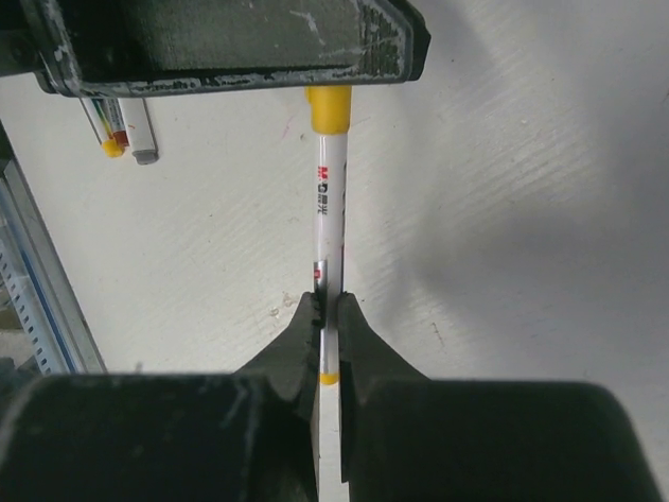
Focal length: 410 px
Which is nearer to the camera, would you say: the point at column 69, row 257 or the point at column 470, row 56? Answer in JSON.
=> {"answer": "point at column 470, row 56"}
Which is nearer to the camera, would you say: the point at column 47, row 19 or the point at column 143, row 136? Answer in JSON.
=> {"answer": "point at column 47, row 19"}
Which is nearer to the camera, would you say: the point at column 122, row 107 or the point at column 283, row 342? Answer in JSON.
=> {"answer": "point at column 283, row 342"}
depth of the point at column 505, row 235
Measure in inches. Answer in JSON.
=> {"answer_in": 6.0}
